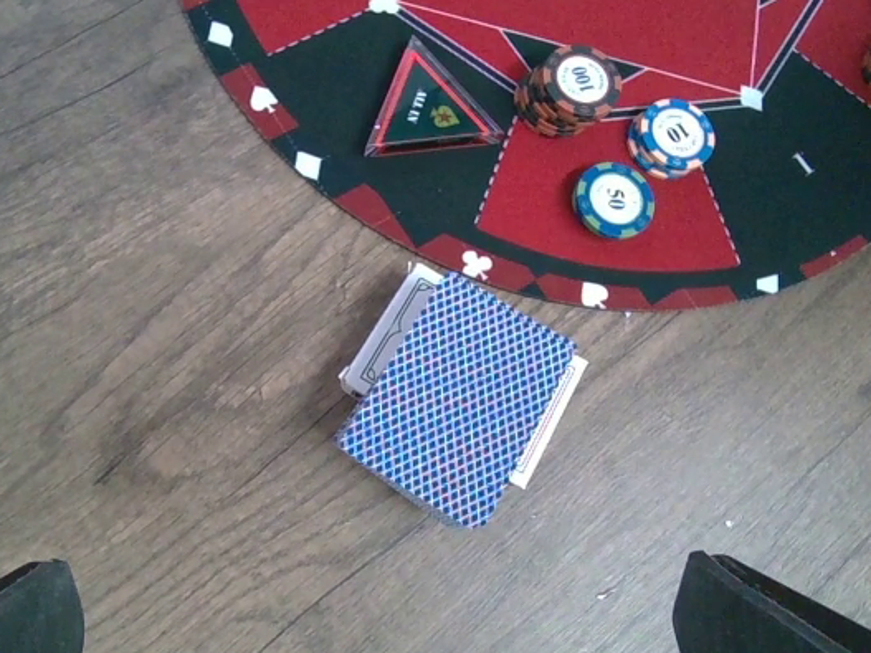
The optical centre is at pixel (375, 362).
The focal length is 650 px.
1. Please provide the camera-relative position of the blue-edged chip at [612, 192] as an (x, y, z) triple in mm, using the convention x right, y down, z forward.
(116, -84, 317)
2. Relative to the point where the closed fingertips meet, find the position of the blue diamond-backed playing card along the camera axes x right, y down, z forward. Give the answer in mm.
(26, -11, 160)
